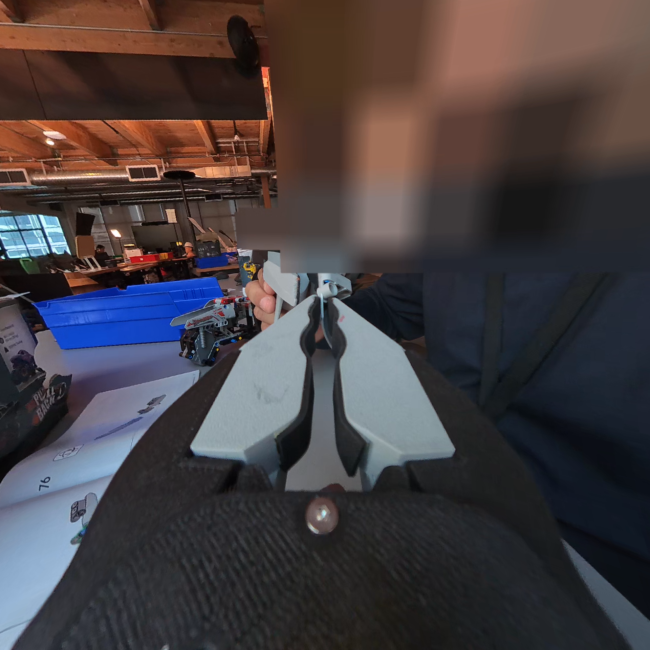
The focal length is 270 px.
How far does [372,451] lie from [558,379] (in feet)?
0.735

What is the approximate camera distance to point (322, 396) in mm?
312

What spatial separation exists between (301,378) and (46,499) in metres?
0.239

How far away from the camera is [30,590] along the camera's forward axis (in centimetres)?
14.5

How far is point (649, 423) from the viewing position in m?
0.171

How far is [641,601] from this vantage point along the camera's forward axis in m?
0.189

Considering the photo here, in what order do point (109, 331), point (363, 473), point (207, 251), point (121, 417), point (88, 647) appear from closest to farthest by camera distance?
point (88, 647)
point (363, 473)
point (121, 417)
point (109, 331)
point (207, 251)

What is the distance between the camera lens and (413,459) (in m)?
0.063

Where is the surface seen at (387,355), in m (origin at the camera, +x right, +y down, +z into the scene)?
(0.021, 0.010, 0.093)

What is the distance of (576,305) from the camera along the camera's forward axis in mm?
195

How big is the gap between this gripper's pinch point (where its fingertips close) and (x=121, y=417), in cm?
30.2

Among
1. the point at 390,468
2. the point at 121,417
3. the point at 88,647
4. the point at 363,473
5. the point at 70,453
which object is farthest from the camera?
the point at 121,417

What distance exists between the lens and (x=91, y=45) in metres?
2.828

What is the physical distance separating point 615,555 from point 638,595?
2.6 cm

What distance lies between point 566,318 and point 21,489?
427mm

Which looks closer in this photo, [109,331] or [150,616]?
[150,616]

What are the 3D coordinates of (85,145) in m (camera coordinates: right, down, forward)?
(-4.287, -3.210, 4.874)

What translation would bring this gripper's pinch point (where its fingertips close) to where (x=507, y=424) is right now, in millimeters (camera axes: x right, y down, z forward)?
(170, 107, 102)

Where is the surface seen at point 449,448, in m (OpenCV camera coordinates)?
(0.030, 0.029, 0.065)

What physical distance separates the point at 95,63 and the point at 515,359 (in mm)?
4815

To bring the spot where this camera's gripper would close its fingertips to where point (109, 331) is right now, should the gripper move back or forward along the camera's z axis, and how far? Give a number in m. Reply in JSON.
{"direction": "forward", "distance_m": 0.396}

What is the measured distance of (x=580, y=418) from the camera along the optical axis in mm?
202

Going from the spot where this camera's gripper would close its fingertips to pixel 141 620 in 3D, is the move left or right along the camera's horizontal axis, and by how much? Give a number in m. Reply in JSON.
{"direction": "left", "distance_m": 0.026}

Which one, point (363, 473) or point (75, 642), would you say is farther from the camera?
point (363, 473)

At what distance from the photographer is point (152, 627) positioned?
0.038 meters

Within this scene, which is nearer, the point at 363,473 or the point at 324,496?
the point at 324,496

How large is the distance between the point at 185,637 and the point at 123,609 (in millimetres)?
10
